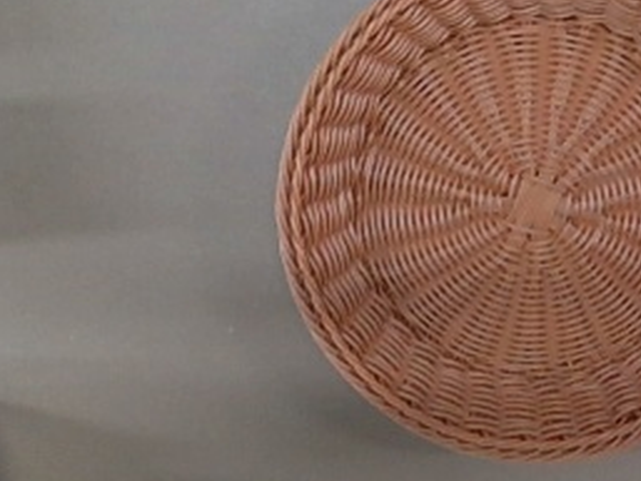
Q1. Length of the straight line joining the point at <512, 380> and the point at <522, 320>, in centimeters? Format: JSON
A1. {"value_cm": 3.8}

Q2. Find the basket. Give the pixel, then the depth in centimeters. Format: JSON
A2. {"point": [539, 200], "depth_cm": 57.0}

